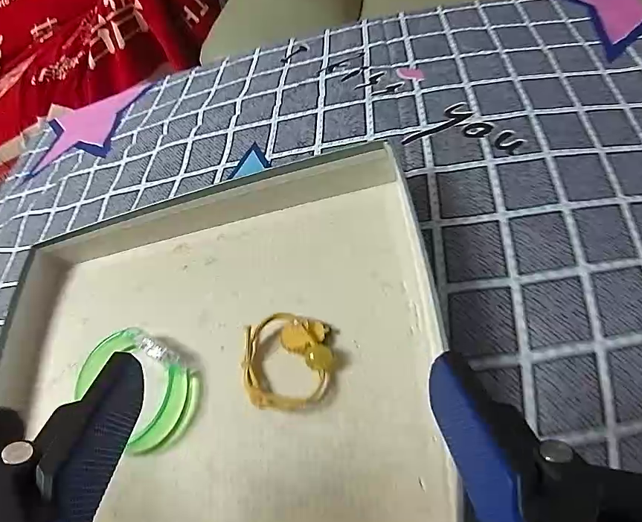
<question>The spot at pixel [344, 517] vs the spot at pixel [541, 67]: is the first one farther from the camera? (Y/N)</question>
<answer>N</answer>
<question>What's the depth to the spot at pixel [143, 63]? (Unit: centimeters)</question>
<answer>I'd say 81.6cm.</answer>
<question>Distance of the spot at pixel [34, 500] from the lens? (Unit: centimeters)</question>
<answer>I'd say 5.9cm.</answer>
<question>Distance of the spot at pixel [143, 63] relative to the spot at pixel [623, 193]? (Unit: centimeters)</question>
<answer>Around 87.6cm.</answer>
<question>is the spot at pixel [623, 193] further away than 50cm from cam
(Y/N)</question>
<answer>N</answer>
